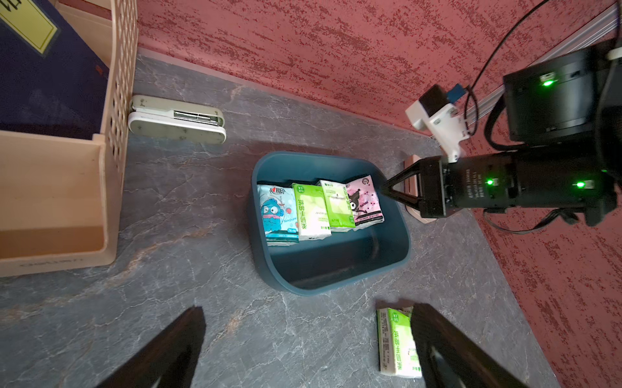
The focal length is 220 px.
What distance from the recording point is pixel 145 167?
0.25 m

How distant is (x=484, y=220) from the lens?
0.68m

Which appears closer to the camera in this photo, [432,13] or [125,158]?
[125,158]

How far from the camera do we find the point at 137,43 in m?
0.33

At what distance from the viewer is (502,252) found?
0.64 metres

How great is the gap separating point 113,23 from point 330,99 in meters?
0.41

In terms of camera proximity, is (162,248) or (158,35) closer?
(162,248)

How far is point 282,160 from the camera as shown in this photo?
28.5cm

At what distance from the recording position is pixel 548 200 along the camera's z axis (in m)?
0.20

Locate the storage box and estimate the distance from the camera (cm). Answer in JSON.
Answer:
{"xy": [336, 272], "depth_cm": 31.9}

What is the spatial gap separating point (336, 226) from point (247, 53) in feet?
1.05

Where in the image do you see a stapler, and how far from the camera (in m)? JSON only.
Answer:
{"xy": [177, 122], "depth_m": 0.263}

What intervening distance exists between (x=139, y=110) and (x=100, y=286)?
17.4 cm

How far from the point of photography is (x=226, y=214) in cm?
27.6

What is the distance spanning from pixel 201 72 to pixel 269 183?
207mm

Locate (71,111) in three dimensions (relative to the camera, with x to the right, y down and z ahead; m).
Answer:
(-0.209, -0.067, 0.192)

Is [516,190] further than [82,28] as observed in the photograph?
No

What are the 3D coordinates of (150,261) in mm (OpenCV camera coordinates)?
(-157, 64, 217)

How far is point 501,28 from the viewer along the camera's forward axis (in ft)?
1.51
